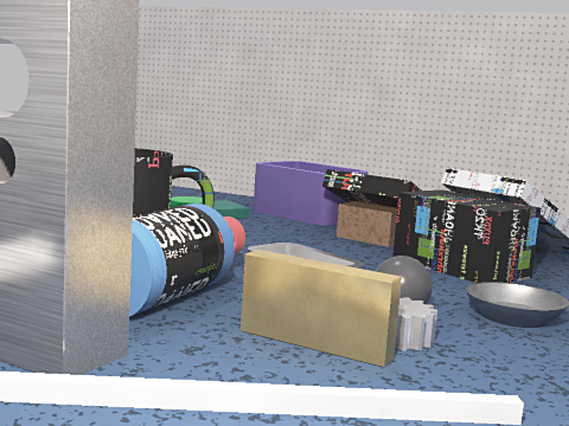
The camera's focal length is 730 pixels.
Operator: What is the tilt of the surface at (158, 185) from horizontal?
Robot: 90 degrees
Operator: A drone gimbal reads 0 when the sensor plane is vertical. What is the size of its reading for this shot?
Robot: 10 degrees
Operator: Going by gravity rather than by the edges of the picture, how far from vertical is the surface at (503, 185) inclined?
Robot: 25 degrees
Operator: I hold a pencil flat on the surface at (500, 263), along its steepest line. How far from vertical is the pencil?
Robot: 0 degrees
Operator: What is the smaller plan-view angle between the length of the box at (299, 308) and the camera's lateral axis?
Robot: 29 degrees
